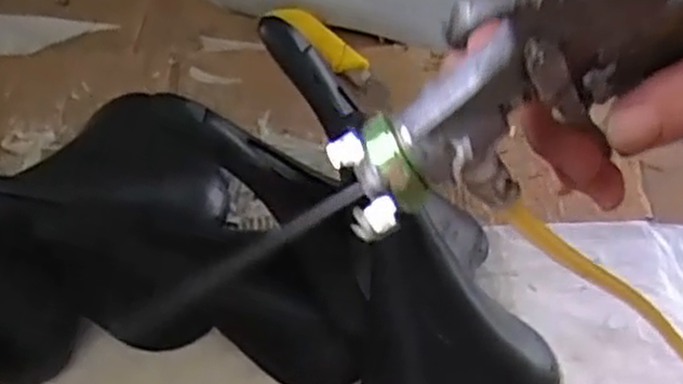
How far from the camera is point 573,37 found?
22.1cm

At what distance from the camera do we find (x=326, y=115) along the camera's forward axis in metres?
0.58

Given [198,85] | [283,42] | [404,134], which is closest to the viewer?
[404,134]

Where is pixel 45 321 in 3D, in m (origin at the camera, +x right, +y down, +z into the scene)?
(-0.214, 0.095, 0.600)

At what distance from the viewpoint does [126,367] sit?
60.8cm

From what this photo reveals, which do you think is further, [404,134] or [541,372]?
[541,372]

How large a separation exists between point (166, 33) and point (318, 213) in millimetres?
586

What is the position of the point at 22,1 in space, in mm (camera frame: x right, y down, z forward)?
(-318, -191, 838)

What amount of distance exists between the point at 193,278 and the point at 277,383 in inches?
3.98

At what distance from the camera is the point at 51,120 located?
0.74m

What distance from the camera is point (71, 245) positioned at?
0.55 meters

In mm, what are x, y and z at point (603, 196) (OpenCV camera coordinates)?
(93, 2, 275)

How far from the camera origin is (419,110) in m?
0.24

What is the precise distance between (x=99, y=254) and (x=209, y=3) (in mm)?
362

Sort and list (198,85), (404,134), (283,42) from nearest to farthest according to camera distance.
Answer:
(404,134)
(283,42)
(198,85)

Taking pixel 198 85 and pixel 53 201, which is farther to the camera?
pixel 198 85

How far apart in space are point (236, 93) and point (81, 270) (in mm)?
260

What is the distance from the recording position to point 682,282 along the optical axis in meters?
0.65

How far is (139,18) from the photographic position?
32.08 inches

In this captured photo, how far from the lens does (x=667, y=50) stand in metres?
0.24

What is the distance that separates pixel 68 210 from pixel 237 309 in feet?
0.44

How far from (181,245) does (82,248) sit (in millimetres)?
73

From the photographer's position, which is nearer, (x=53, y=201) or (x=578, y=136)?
(x=578, y=136)
